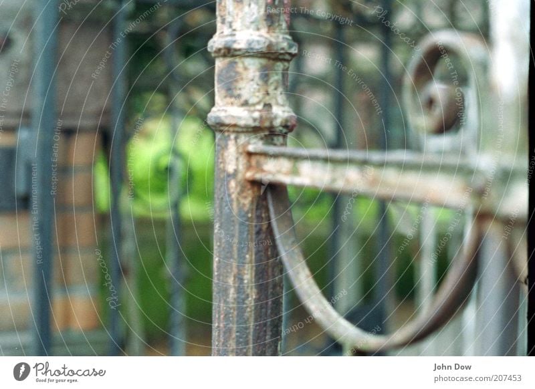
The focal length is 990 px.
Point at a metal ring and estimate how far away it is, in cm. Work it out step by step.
Location: (341, 325)
Edge pixels: (281, 257), (455, 311)
Span in the image = √((455 − 281)² + (311 − 257)²) = 182 px
Real span ≈ 15.6 cm
Distance from the camera = focal length × real span / span in the image = 990 × 15.6 / 182 = 84.9 cm
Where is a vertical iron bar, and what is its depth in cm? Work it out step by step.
Location: (174, 205)
Edge pixels: (174, 21), (179, 355)
Span in the image = √((179 − 174)² + (355 − 21)²) = 334 px
Real span ≈ 46.8 cm
Distance from the camera = focal length × real span / span in the image = 990 × 46.8 / 334 = 138.7 cm
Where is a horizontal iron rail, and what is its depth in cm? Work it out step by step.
Location: (396, 176)
Edge pixels: (249, 160), (526, 192)
Span in the image = √((526 − 249)² + (192 − 160)²) = 279 px
Real span ≈ 22.1 cm
Distance from the camera = focal length × real span / span in the image = 990 × 22.1 / 279 = 78.4 cm
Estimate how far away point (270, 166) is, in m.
0.882
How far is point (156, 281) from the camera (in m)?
1.796
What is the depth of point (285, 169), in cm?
87.4
